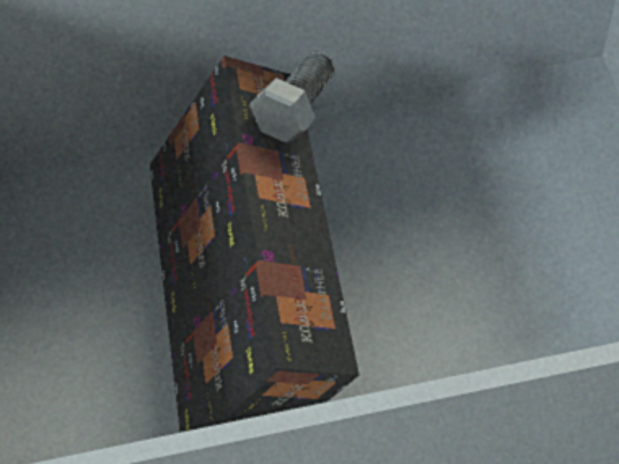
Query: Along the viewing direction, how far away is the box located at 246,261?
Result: 17.1 inches
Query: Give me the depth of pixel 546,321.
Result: 19.7 inches
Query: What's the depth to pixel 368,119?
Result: 22.8 inches
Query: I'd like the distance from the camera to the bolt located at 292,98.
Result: 17.7 inches
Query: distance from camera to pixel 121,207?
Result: 22.2 inches
